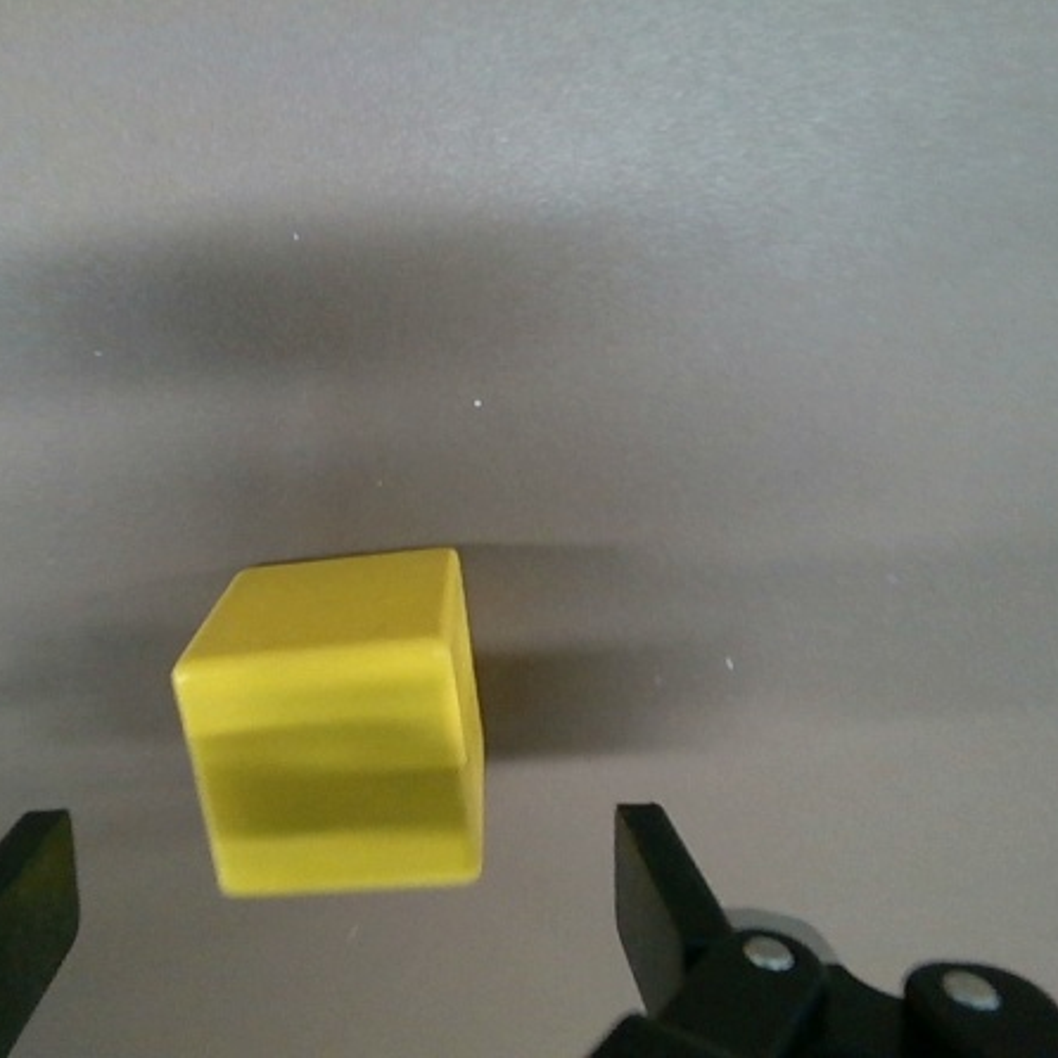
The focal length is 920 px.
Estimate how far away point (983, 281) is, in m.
0.176
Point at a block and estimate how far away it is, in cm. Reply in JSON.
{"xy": [338, 722], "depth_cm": 16.0}
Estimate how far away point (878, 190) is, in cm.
17.3
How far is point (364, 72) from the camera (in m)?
0.175
